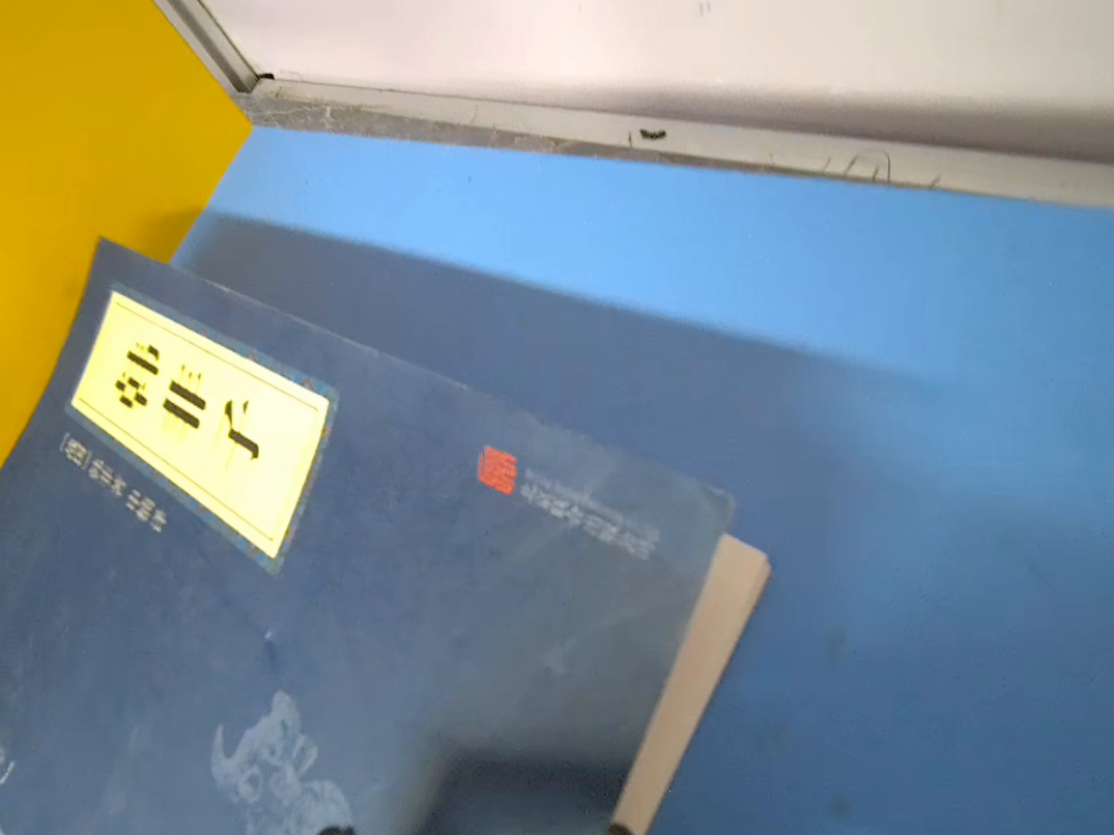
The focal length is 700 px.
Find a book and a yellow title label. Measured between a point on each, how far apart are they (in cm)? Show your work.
Book: at (305, 595), depth ≈ 12.5 cm
Yellow title label: at (222, 422), depth ≈ 14.9 cm
Gap across the image ≈ 3.8 cm
Depth gap = 14.9 - 12.5 = 2.4 cm
Straight-line distance = sqrt(gap across the image^2 + depth gap^2) = sqrt(3.8^2 + 2.4^2) = 4.5 cm
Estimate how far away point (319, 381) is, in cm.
13.7
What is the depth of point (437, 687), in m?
0.108
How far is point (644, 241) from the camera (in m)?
0.148
